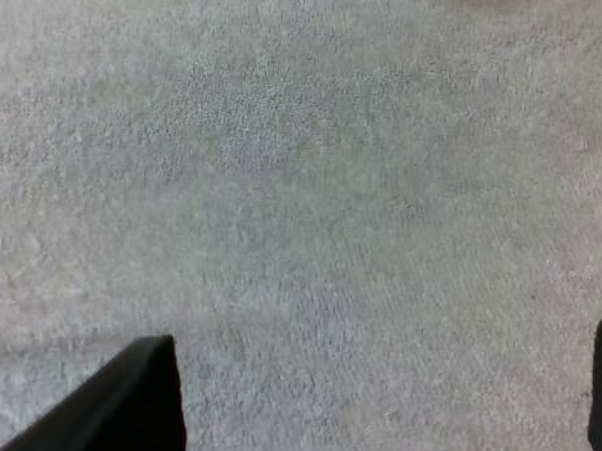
sensor-to-spot at (497, 433) distance - 260mm
the spot at (182, 130) depth - 357mm
farther from viewpoint the spot at (247, 368) vs the spot at (77, 152) - the spot at (77, 152)
range to the spot at (571, 325) - 276mm
viewer distance to the spot at (125, 325) - 307mm
